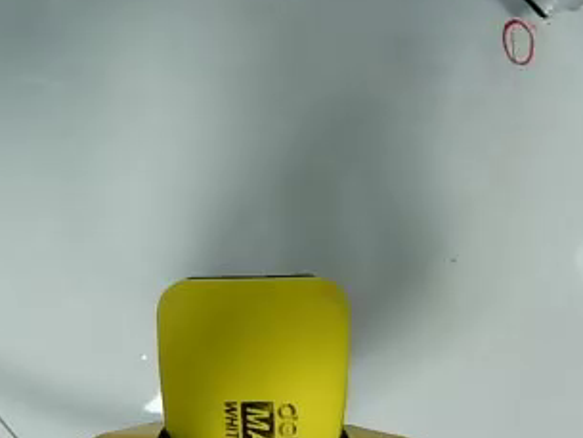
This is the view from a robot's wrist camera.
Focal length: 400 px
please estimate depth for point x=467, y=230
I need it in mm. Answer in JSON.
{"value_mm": 169}
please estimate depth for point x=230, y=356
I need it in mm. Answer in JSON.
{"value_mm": 89}
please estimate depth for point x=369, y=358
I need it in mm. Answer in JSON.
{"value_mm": 162}
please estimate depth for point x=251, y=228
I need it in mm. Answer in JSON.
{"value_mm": 163}
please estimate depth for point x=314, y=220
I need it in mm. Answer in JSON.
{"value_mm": 165}
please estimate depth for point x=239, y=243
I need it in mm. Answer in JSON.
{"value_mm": 162}
